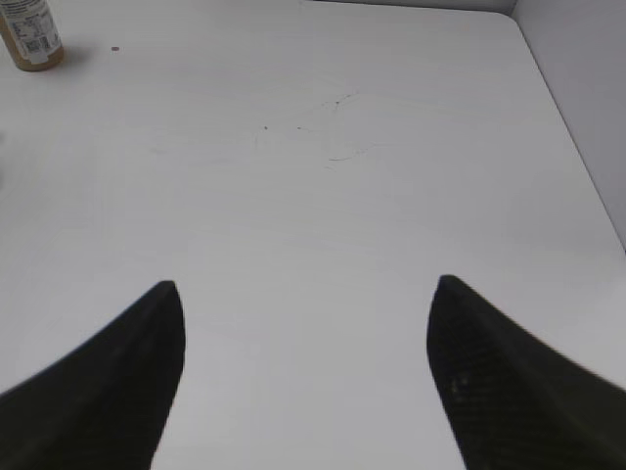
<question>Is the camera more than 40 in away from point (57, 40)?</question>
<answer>no</answer>
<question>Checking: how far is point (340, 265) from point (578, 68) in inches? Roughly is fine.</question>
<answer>about 13 in</answer>
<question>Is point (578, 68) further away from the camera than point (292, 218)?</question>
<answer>yes</answer>
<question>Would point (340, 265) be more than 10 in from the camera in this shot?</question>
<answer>yes</answer>
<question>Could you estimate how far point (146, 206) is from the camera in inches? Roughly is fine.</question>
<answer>about 16 in</answer>
